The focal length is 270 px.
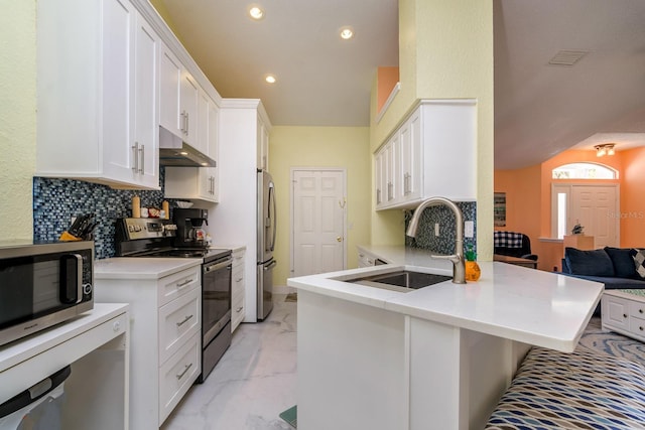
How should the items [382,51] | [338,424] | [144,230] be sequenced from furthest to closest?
[382,51] → [144,230] → [338,424]

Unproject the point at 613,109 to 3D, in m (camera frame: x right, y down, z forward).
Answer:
(4.10, -1.49, 3.83)

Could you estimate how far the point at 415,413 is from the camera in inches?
34.4

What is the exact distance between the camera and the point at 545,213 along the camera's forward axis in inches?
241

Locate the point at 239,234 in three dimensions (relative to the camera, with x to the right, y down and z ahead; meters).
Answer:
(-1.00, 0.23, 3.26)

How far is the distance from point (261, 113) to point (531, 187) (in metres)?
6.31

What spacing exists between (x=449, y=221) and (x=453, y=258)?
1.28 m

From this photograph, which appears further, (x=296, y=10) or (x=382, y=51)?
(x=382, y=51)

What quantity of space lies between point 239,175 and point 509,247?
5592 mm

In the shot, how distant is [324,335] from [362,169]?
148 inches

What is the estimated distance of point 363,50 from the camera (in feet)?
10.3

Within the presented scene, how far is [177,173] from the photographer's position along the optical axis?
2.75m

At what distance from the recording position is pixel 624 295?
2838 mm

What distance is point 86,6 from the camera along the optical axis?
144cm

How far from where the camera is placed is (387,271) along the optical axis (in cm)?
164

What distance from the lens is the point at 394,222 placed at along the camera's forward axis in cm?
377

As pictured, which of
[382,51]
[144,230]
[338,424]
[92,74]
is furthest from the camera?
[382,51]

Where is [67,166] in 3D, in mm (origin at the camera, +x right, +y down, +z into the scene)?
(-1368, -259, 1454)

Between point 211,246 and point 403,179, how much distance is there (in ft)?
7.10

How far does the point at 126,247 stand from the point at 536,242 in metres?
7.57

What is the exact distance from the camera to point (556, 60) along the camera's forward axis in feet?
9.46

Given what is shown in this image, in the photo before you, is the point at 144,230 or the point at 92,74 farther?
the point at 144,230

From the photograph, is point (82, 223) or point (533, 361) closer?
point (533, 361)
